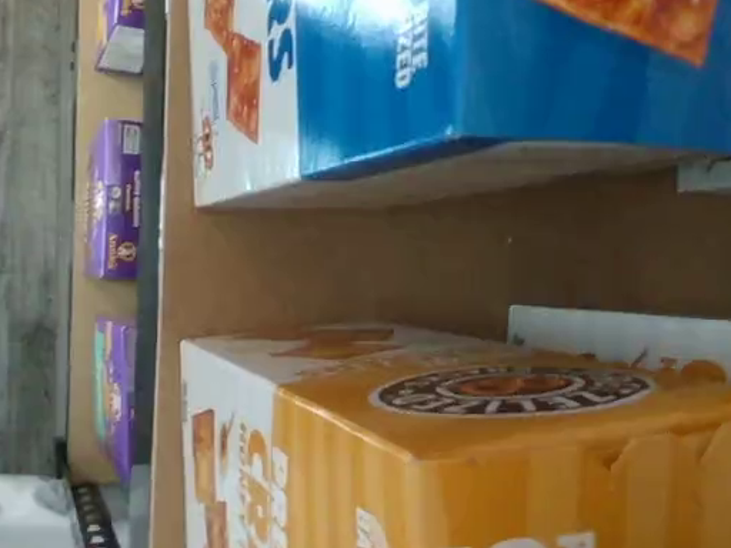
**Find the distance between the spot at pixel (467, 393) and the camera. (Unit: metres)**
Around 0.163m

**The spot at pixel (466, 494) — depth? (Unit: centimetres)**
Around 12.0cm

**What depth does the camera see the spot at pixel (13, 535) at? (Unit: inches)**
Around 35.2in

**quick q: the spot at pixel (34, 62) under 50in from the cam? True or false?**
True

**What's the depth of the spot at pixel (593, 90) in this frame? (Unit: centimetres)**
Around 12.6cm

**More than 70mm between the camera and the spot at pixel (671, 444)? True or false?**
True

